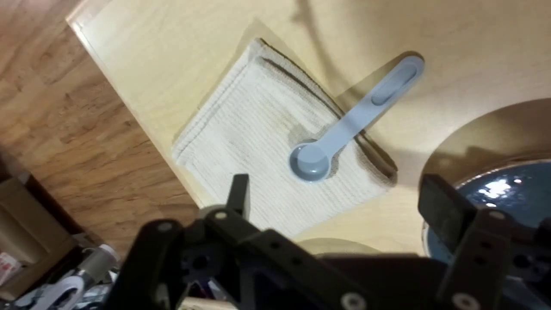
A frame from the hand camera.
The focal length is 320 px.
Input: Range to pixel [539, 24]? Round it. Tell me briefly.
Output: 20 cm from the camera.
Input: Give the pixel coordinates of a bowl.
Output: [529, 185]
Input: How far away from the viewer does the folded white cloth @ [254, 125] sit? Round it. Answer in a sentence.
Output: I'd say 33 cm.
